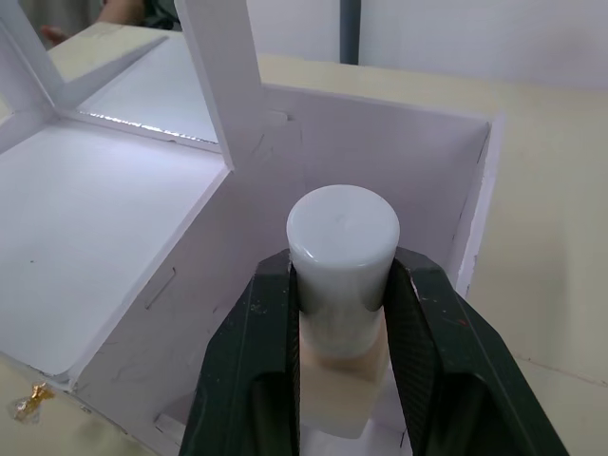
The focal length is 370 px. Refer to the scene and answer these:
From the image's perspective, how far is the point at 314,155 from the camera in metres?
0.224

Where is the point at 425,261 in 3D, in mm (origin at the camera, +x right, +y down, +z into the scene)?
(26, 8, 82)

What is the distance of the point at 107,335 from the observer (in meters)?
0.126

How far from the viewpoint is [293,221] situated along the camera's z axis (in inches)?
3.39

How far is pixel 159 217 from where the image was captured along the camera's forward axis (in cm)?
16.6

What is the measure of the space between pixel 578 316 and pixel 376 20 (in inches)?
21.65

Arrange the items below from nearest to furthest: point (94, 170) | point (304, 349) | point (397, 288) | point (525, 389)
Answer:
1. point (525, 389)
2. point (397, 288)
3. point (304, 349)
4. point (94, 170)

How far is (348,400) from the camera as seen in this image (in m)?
0.111

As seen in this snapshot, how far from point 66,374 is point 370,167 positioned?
0.566 ft

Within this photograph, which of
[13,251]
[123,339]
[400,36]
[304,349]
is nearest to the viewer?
[304,349]

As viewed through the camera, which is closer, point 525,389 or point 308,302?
point 525,389

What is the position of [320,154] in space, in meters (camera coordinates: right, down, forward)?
(0.009, -0.043, 0.222)

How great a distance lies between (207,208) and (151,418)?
9.6 centimetres

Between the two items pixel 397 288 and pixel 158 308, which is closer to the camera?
pixel 397 288

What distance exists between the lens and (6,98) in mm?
213

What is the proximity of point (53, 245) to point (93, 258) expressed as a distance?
2.4 cm

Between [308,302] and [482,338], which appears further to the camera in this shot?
[308,302]

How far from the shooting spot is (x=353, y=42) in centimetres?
64.2

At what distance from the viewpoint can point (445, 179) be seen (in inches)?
8.15

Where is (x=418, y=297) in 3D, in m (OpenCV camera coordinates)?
(0.021, 0.013, 0.070)

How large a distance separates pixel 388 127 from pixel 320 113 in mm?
37

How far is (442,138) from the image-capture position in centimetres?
19.6
